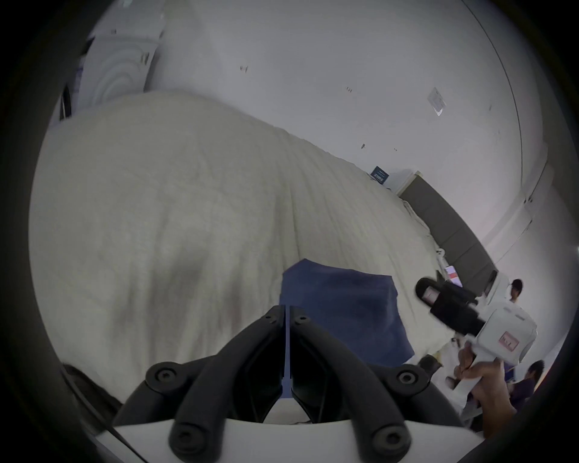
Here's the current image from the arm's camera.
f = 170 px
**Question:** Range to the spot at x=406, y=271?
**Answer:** 44.5 cm

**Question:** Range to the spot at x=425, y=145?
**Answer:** 107.7 cm

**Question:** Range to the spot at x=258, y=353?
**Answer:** 6.1 cm

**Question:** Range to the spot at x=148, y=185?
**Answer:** 19.6 cm

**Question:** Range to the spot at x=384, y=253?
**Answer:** 43.4 cm

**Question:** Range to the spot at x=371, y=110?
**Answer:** 91.4 cm

